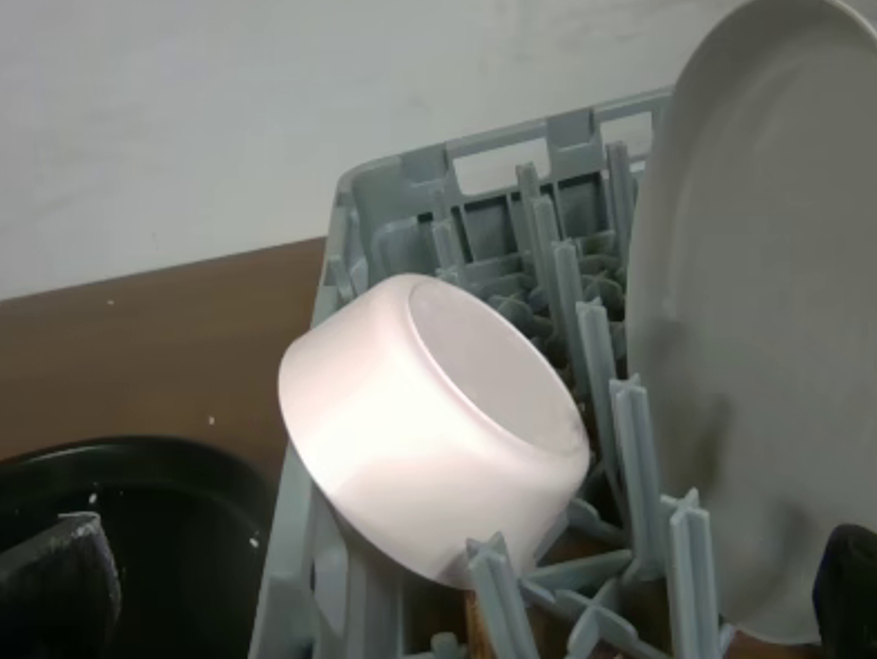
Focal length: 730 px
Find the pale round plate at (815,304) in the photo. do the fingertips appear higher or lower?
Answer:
Lower.
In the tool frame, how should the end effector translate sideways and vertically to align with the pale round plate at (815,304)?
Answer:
Right 107 mm, then down 22 mm.
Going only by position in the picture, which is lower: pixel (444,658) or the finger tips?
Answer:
Pixel (444,658).
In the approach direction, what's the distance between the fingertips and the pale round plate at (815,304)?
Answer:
Approx. 124 mm.
